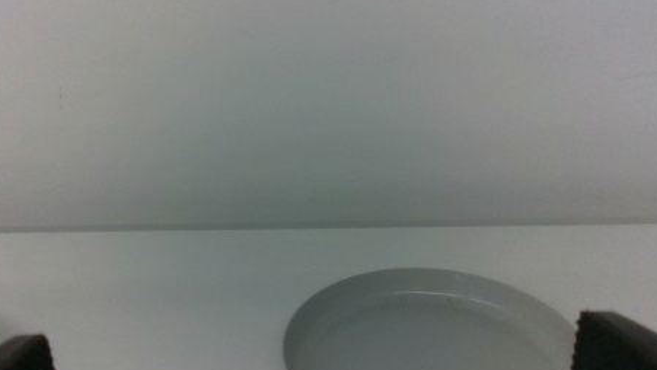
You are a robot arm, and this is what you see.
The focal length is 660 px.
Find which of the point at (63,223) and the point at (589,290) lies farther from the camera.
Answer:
The point at (63,223)
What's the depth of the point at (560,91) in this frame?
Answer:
641 mm
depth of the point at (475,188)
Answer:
674 mm
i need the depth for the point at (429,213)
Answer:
681 mm
